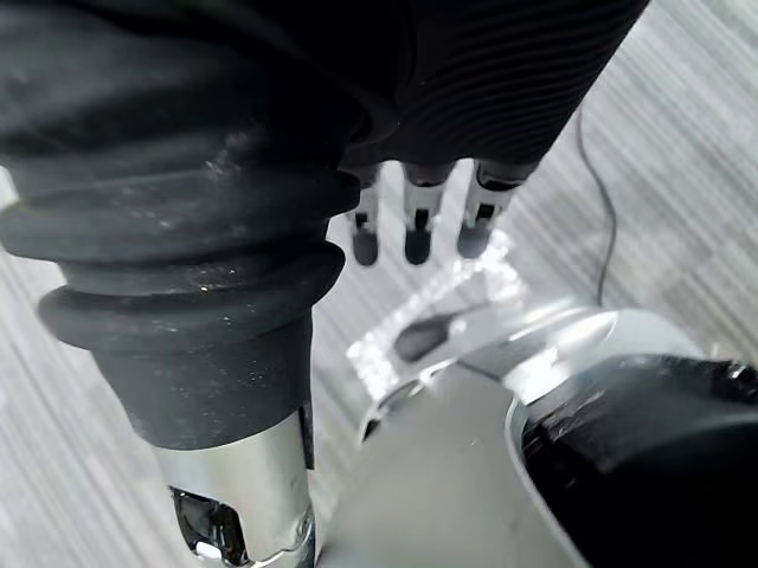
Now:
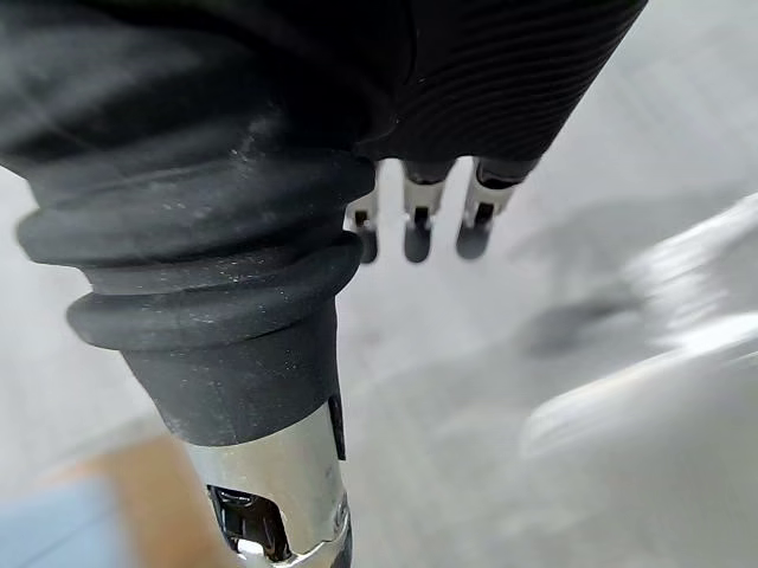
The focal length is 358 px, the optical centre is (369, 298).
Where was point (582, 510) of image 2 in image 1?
out of view
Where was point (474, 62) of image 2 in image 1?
on the gripper
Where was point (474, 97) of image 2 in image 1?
on the gripper
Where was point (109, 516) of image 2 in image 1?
out of view
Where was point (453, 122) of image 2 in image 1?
on the gripper
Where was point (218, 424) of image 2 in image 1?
on the gripper
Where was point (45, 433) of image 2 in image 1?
out of view
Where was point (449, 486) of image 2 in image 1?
out of view
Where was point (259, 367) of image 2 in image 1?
on the gripper
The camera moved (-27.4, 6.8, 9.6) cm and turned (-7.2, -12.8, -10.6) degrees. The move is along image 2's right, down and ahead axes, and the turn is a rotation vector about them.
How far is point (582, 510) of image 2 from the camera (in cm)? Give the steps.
Same point in image 1: out of view, so can't triangulate
Depth ≈ 50.3 cm
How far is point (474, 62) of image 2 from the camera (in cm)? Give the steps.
Same point in image 1: it moves with the camera, so can't triangulate
Depth ≈ 6.4 cm
